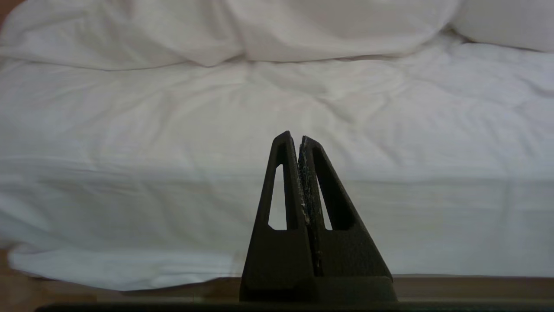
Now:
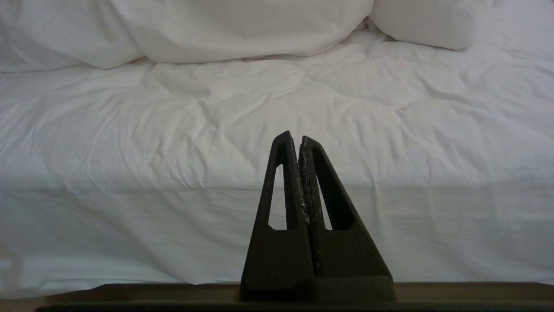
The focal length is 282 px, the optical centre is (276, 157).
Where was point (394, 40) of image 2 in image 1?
[473, 41]
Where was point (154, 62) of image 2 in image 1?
[251, 60]
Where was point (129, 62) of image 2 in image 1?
[225, 60]
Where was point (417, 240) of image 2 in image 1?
[540, 234]
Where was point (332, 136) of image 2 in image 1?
[464, 133]
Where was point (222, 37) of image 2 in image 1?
[325, 37]
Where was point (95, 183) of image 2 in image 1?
[239, 176]
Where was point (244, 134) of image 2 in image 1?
[379, 130]
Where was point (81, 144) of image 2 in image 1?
[221, 139]
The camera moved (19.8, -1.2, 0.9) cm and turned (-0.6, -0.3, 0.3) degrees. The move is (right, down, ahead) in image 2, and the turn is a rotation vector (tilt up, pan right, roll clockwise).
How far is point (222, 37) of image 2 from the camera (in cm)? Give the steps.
Match in image 1: (325, 37)
Lens distortion: small
Corrected for the turn = (325, 37) rotated by (0.6, 0.3, -0.3) degrees = (326, 33)
Parallax in x = 326 - 222 = 104 px
Pixels from centre = 326 - 276 = 50 px
Depth = (focal length * move right - pixels from centre * move ahead) / parallax = (282 * 19.8 - 50 * 0.9) / 104 = (5583.6 - 45) / 104 = 5538.6 / 104 = 53.3 cm
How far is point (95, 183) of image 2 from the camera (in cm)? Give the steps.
Match in image 1: (239, 176)
Lens distortion: small
Corrected for the turn = (239, 176) rotated by (0.6, 0.3, -0.3) degrees = (241, 173)
Parallax in x = 241 - 95 = 146 px
Pixels from centre = 241 - 276 = -35 px
Depth = (focal length * move right - pixels from centre * move ahead) / parallax = (282 * 19.8 - (-35) * 0.9) / 146 = (5583.6 - (-31.5)) / 146 = 5615.1 / 146 = 38.5 cm
